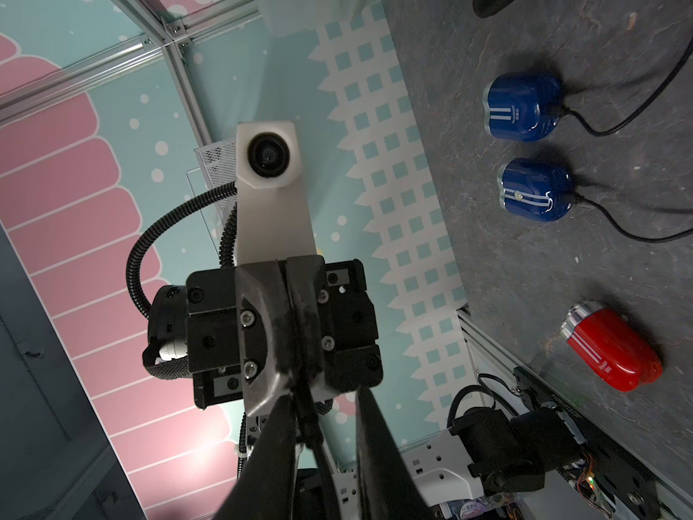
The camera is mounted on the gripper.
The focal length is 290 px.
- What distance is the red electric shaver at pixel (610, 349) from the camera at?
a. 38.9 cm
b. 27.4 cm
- b. 27.4 cm
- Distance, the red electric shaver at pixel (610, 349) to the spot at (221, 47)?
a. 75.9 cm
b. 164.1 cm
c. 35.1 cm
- a. 75.9 cm
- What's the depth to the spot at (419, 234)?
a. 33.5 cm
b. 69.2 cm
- b. 69.2 cm
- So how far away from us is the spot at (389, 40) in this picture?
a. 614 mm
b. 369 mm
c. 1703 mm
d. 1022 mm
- a. 614 mm
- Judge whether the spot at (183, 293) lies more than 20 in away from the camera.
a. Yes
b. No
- b. No
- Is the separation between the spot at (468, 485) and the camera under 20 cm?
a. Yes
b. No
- b. No
